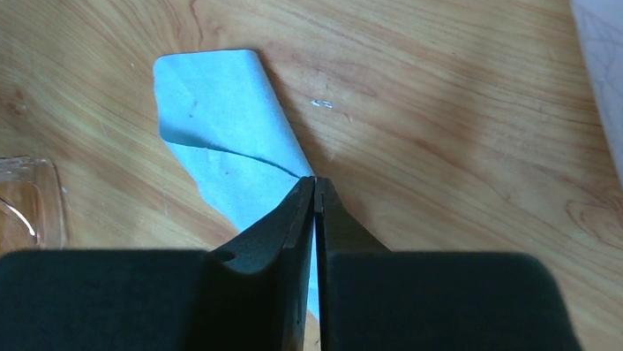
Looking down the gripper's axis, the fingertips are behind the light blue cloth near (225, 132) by 2.9 cm.
